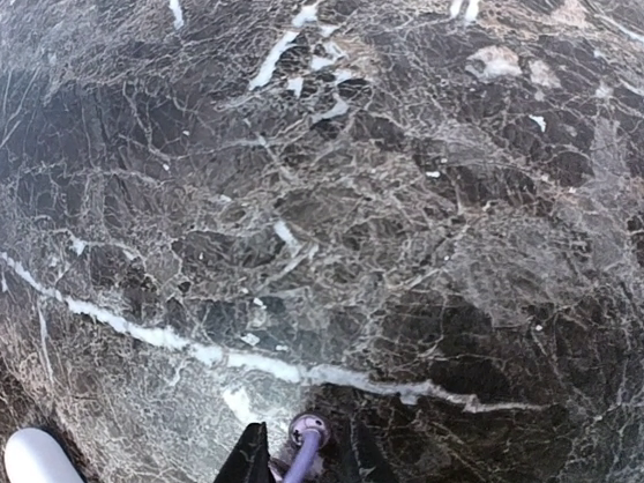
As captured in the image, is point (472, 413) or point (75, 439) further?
point (75, 439)

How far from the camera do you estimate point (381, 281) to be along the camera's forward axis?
106mm

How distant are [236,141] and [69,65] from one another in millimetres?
127

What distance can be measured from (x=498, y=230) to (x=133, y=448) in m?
0.146

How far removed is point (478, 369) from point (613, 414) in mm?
44

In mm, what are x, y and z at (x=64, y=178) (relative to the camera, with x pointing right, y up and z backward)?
(-117, 29, -152)

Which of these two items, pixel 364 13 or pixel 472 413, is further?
pixel 364 13

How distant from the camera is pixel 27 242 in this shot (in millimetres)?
157

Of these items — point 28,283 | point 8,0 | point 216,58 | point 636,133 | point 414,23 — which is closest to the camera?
point 636,133

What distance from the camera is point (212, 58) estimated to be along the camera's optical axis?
13.4cm

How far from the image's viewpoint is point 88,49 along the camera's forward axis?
16.2 cm

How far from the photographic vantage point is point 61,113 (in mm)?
160

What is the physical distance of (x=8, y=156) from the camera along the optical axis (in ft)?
0.571

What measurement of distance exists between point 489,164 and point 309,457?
0.300ft

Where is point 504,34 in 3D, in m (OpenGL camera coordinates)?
(0.058, 0.064, -0.103)

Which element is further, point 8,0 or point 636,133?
point 8,0

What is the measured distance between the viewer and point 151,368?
0.125 m

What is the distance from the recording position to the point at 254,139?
123 millimetres

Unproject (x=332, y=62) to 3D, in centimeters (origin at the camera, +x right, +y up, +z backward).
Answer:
(0.4, 5.7, -11.9)

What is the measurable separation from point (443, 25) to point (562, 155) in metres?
0.054

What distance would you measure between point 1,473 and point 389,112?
27.7cm

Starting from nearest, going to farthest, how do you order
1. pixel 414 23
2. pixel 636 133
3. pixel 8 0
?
1. pixel 636 133
2. pixel 414 23
3. pixel 8 0

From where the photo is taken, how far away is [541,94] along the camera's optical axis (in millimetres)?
98
